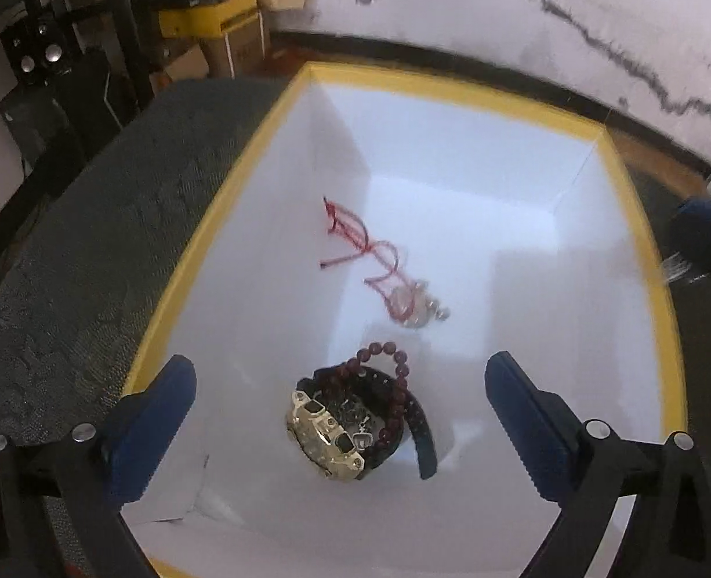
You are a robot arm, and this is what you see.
what's the real distance the spot at column 101, row 500 to the spot at column 137, row 339
~0.21 m

Depth to the spot at column 96, row 184, please.
~0.30 m

How far do you reckon the spot at column 96, row 184 is from the spot at column 365, row 273?
~0.31 m

Camera-to-spot at column 137, row 339 range?
~0.23 m

Find the depth of the spot at column 294, row 552.
~0.16 m

Estimate how far from the lens the spot at column 490, row 454 is.
~0.20 m

Find the distance between the spot at column 294, row 552 and the spot at column 410, row 101.
~0.31 m

